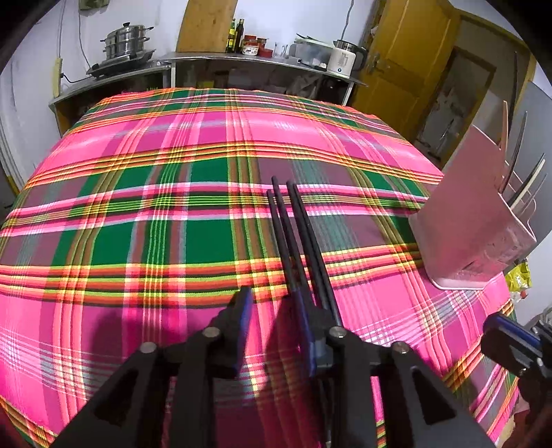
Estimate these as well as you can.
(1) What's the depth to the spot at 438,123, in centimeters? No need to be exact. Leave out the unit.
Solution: 232
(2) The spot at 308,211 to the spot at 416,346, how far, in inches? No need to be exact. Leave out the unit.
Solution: 6
